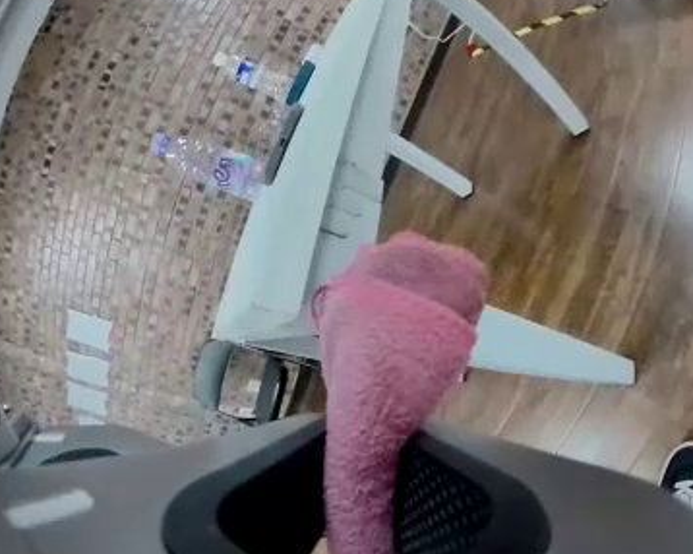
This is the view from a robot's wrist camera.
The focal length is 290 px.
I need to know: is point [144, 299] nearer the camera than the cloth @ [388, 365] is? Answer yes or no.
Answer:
No
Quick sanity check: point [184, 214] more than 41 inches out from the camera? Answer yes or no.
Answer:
Yes
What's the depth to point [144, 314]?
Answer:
Roughly 157.5 centimeters.
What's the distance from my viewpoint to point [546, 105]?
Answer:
Roughly 84.4 centimeters.
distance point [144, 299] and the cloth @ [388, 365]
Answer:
Around 190.7 centimeters.
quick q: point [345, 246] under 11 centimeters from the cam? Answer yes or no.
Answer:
No
